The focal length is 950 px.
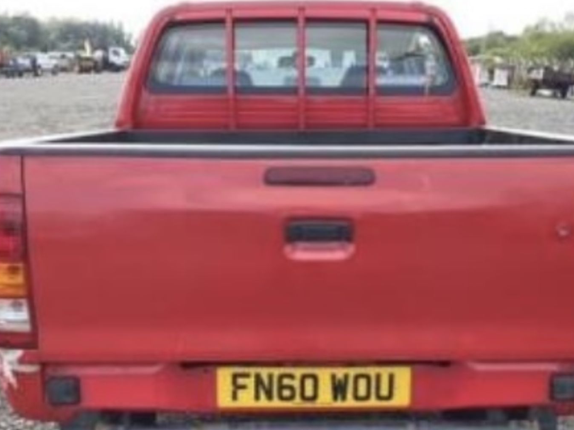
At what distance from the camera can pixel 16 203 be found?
2.69 meters

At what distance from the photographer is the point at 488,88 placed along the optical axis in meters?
58.2

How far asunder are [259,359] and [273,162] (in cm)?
59

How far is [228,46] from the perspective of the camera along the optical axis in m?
4.90

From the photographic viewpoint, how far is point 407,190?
2.70 m

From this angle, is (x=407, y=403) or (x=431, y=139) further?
(x=431, y=139)

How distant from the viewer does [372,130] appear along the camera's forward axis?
484 cm

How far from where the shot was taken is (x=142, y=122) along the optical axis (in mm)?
4857

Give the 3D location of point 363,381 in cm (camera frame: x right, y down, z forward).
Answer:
(23, 50, 286)

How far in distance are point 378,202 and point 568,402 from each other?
89 cm

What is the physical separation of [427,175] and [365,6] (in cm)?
246

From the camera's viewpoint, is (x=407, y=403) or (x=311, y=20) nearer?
(x=407, y=403)

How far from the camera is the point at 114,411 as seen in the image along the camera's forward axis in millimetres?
2942

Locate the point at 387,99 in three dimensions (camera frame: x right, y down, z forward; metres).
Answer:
(0.51, -0.59, 4.88)

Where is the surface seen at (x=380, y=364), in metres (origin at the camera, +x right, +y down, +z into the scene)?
(0.28, 0.45, 2.85)

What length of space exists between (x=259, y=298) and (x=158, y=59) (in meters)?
2.46

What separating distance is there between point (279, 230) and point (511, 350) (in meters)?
0.79

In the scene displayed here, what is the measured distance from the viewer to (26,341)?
9.24ft

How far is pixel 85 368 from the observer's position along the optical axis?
9.34ft

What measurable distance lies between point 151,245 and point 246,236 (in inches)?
10.7

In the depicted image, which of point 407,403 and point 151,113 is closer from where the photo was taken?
point 407,403
